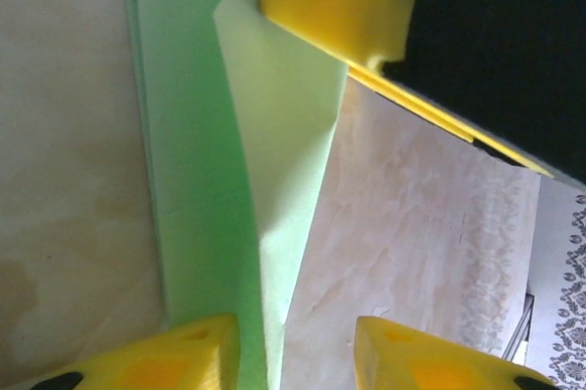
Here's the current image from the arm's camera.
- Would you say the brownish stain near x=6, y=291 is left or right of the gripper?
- Hmm, left.
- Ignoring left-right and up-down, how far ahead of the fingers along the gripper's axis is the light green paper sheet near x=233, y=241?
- 1.7 cm more.
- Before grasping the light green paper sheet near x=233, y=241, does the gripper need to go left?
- Yes.
